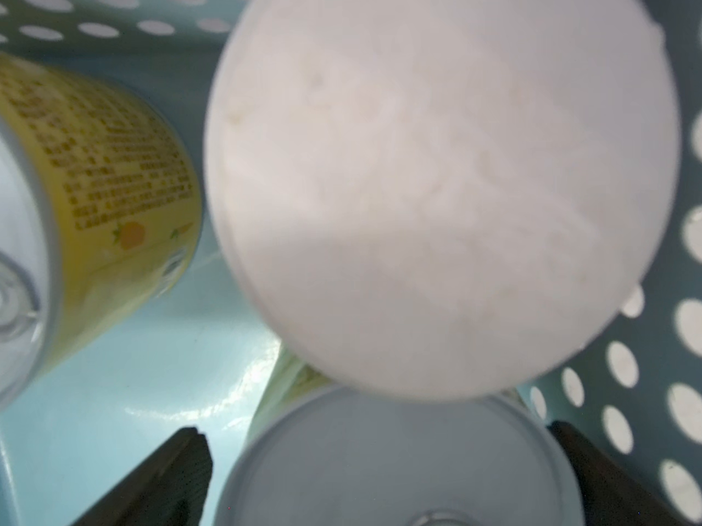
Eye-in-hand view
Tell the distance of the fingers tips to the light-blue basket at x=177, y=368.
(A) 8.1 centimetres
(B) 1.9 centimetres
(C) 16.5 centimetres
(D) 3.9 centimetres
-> (A) 8.1 centimetres
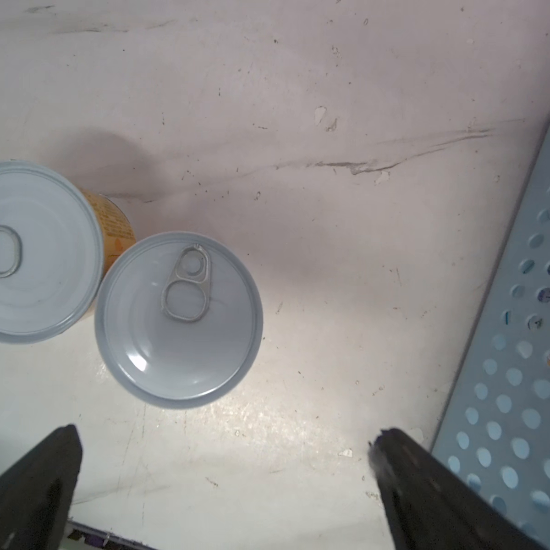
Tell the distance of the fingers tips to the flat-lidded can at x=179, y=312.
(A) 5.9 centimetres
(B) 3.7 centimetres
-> (A) 5.9 centimetres
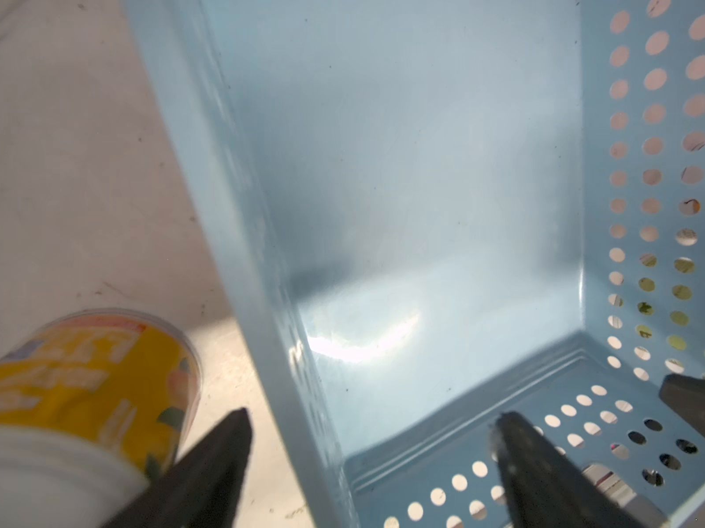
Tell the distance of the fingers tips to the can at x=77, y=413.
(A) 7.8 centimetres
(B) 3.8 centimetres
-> (A) 7.8 centimetres
